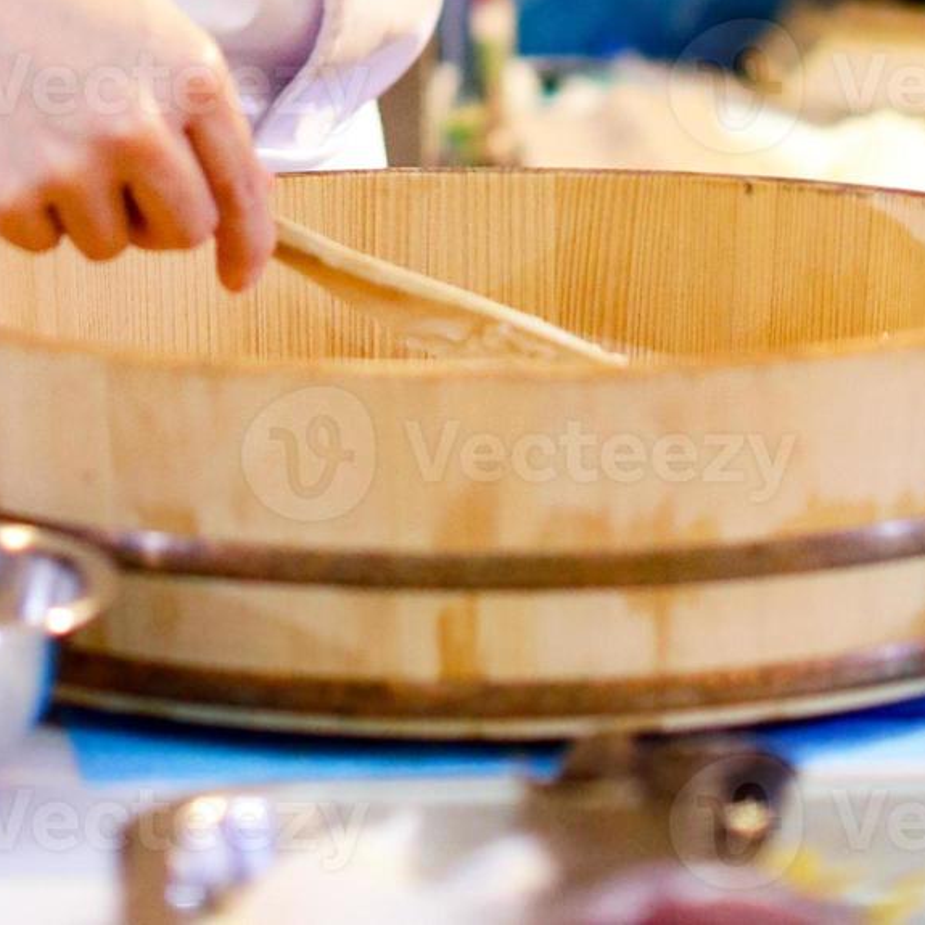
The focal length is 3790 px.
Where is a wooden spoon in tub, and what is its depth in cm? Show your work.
Location: (428, 303)
Endpoints: (277, 250), (621, 365)
Span in pixels = √((621 − 277)² + (365 − 250)²) = 363 px
Real span ≈ 12.2 cm
Depth = focal length × real span / span in pixels = 3790 × 12.2 / 363 = 127.4 cm
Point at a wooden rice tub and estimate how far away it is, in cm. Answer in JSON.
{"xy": [512, 488], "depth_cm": 106.0}
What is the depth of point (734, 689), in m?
1.093
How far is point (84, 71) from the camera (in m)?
1.158
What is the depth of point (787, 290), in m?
1.371
